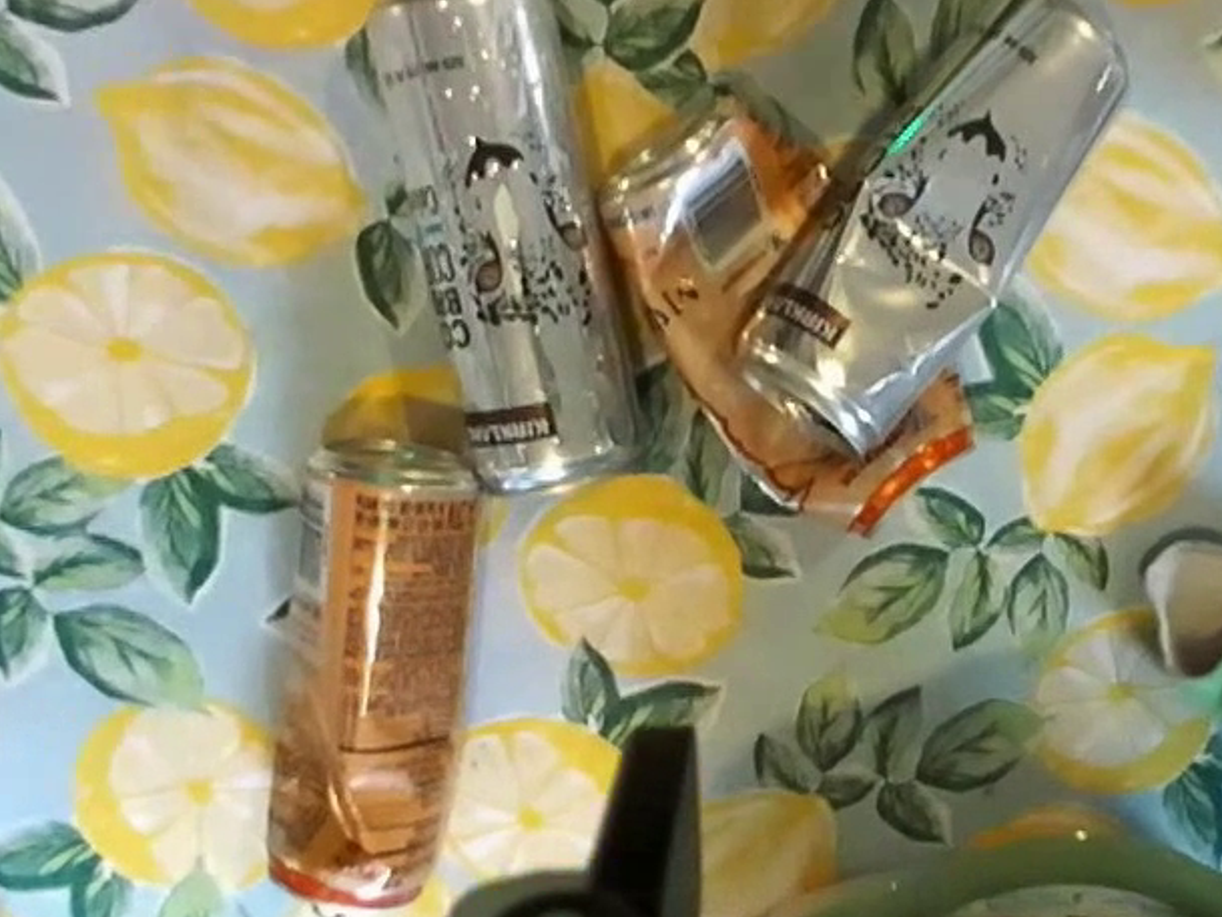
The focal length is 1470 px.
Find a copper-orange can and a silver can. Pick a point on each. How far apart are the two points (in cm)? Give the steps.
Copper-orange can: at (382, 602), depth ~ 47.1 cm
Silver can: at (470, 71), depth ~ 43.7 cm
Offset across the image ~ 16.2 cm
Depth offset = 47.1 - 43.7 = 3.4 cm
Distance = sqrt(offset across the image**2 + depth offset**2) = sqrt(16.2**2 + 3.4**2) = 16.6 cm
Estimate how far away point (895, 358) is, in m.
0.462
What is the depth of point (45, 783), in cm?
52.4
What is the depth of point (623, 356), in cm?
48.4
